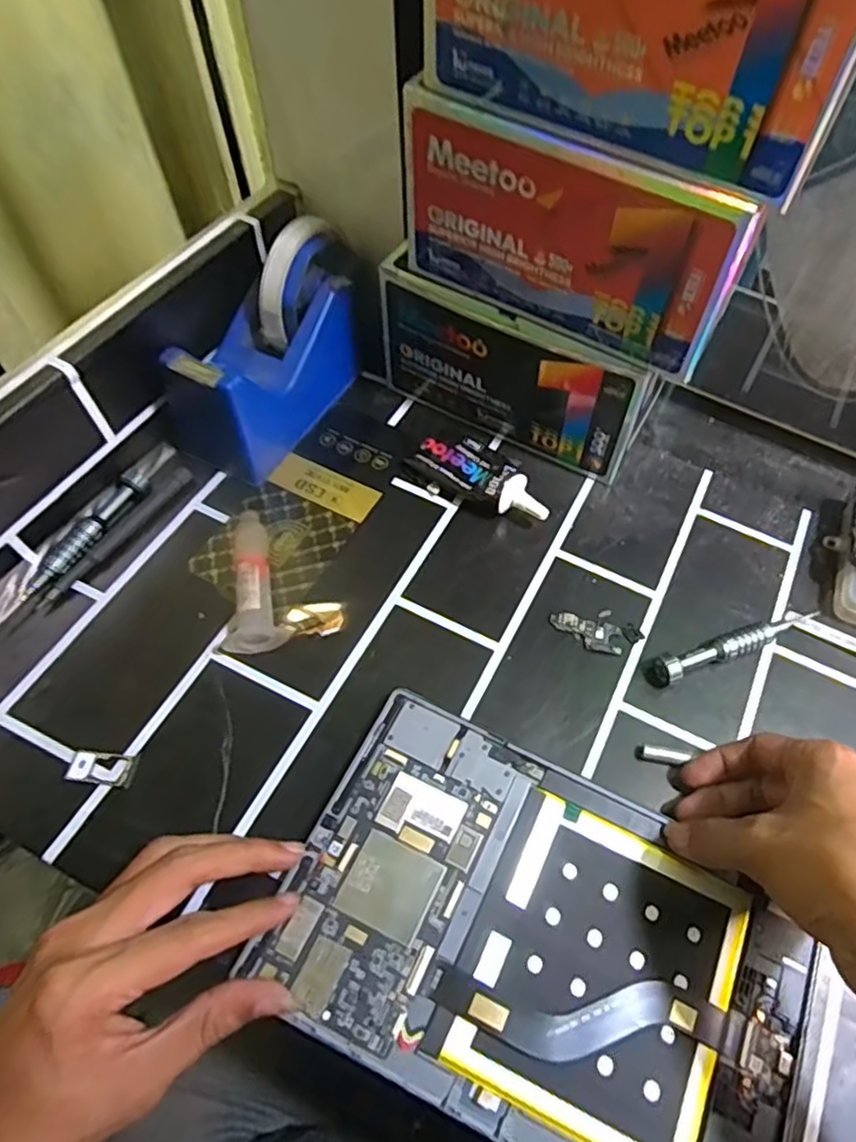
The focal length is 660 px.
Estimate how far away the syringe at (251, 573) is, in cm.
37.2
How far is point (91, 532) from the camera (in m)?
0.379
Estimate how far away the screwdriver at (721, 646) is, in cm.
38.4
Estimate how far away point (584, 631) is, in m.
0.381
